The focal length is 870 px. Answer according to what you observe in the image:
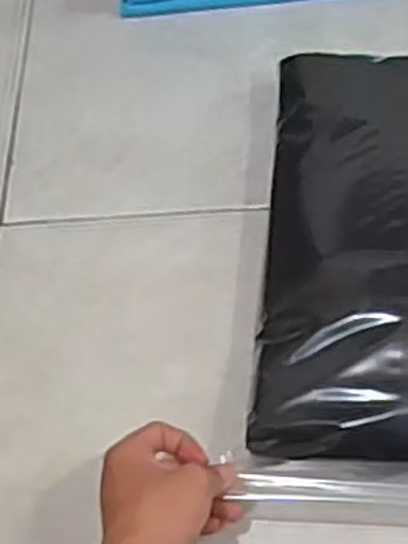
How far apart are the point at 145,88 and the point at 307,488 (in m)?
0.421

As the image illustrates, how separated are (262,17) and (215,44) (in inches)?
2.09

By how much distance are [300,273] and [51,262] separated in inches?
9.00

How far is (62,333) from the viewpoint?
736 millimetres

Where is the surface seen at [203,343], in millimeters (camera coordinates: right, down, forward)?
(0, 58, 704)

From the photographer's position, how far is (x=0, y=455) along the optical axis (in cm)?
68.1

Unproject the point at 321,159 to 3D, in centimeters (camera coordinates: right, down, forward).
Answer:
(9.8, -9.3, 72.4)

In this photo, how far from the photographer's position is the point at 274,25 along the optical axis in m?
0.849

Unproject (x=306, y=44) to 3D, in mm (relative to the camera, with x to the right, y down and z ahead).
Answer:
(98, -214, 833)

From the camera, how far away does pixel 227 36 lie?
859 mm

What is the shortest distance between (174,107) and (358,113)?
18.6 centimetres

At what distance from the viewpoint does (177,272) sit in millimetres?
750

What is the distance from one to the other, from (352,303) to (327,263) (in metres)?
0.042

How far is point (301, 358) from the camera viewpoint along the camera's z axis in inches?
24.83

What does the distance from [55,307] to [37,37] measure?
30.2 cm

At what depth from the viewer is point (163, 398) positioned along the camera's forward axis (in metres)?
0.685

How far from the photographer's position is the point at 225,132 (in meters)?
0.805

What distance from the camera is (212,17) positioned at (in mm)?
872
